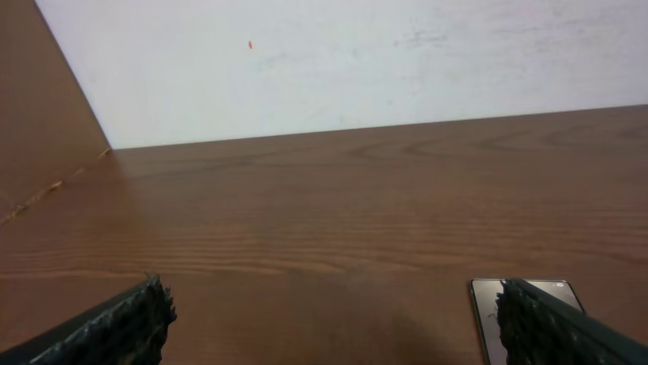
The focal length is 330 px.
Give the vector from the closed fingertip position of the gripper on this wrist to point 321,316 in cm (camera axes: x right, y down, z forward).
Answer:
(-0.4, 7.9, 18.2)

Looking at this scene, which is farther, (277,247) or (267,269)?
(277,247)

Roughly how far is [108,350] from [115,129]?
0.71 m

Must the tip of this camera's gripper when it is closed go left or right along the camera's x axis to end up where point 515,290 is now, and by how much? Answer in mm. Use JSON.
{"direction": "right", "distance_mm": 50}

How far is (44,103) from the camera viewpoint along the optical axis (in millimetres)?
544

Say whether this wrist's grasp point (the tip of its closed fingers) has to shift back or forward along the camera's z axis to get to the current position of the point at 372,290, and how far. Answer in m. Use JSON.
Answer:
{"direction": "forward", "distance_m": 0.199}

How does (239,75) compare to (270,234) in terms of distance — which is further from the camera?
(239,75)

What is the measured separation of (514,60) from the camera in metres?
0.53

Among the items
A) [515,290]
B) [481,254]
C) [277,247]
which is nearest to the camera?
[515,290]

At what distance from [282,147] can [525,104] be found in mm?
424

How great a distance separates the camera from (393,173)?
0.46 metres

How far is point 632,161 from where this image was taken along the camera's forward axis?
1.348 feet

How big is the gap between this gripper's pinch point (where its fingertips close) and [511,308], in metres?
0.05

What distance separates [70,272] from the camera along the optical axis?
0.37m

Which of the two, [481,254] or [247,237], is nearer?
[481,254]

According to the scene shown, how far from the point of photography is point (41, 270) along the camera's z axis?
375mm

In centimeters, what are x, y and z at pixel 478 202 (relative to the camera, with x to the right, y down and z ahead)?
(17.5, 2.2, 38.0)

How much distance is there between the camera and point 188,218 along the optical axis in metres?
0.43

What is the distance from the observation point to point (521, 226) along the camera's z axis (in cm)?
33.7

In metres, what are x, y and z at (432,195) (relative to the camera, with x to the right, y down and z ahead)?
(0.129, 0.015, 0.402)

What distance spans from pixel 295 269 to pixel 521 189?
282 millimetres

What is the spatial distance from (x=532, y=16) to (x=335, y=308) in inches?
20.25

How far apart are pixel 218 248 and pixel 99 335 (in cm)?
31.5

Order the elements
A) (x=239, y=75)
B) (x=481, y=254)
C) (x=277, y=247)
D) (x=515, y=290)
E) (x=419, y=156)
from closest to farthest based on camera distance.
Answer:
(x=515, y=290), (x=481, y=254), (x=277, y=247), (x=419, y=156), (x=239, y=75)

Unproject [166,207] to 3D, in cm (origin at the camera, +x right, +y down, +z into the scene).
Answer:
(-22.4, 3.4, 45.9)

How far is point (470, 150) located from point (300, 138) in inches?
11.24

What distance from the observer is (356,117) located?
597mm
